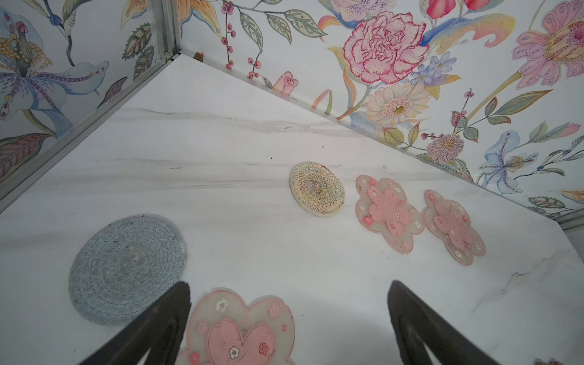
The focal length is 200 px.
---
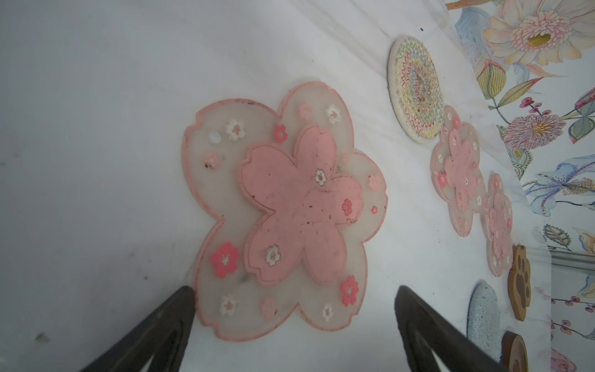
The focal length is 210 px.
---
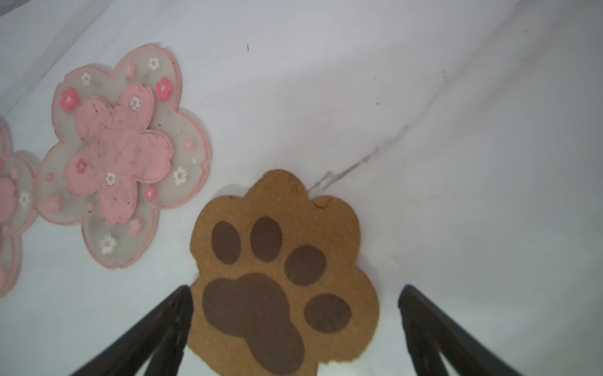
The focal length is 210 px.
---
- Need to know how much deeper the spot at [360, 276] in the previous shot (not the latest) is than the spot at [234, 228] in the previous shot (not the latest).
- 5.0 centimetres
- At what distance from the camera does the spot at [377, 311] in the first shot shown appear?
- 29.3 centimetres
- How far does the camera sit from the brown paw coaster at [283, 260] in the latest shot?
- 12.5 centimetres
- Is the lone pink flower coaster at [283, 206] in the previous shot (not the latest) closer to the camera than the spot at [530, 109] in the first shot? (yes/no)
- yes
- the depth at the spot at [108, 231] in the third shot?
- 15.7 centimetres
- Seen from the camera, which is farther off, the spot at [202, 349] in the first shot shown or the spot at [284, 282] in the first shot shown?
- the spot at [284, 282] in the first shot shown
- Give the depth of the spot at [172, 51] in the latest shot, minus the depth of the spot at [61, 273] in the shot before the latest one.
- 8.2 centimetres
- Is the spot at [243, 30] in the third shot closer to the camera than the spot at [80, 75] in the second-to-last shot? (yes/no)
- no
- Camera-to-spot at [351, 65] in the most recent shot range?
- 12.7 centimetres
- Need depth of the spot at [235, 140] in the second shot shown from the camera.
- 11.5 centimetres
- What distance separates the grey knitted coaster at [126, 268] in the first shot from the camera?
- 22.6 centimetres
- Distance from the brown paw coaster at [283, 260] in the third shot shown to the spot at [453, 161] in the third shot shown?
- 10.7 centimetres
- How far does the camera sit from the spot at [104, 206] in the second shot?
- 8.4 centimetres
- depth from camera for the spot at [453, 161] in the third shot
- 11.2 centimetres
